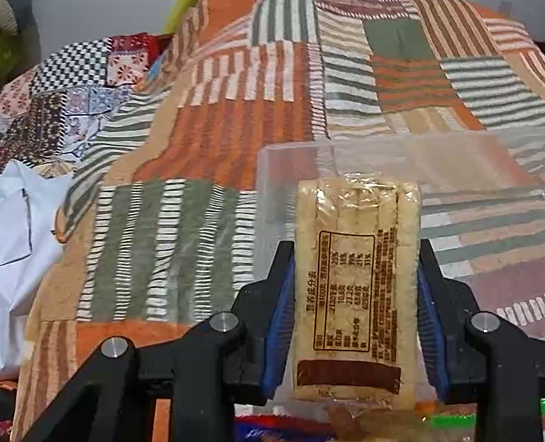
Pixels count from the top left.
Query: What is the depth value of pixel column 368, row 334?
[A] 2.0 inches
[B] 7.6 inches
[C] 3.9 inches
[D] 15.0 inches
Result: [C]
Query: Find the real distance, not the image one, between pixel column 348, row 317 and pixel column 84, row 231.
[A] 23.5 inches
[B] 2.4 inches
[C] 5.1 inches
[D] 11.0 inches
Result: [D]
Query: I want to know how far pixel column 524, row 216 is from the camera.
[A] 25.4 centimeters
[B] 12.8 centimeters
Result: [A]
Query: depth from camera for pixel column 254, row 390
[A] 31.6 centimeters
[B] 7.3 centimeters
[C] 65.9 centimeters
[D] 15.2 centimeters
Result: [B]
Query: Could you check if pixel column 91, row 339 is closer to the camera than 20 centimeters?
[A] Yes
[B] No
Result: [B]
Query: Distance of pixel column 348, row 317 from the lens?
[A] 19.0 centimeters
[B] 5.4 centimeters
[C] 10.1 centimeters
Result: [C]
